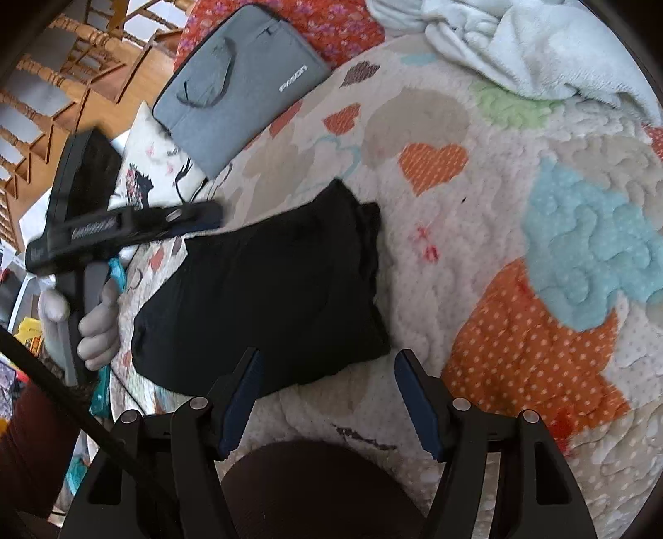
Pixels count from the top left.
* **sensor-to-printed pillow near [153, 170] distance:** 20 in
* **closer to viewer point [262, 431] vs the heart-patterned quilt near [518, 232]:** the heart-patterned quilt near [518, 232]
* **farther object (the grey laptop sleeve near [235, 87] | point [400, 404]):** the grey laptop sleeve near [235, 87]
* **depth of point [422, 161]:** 6 in
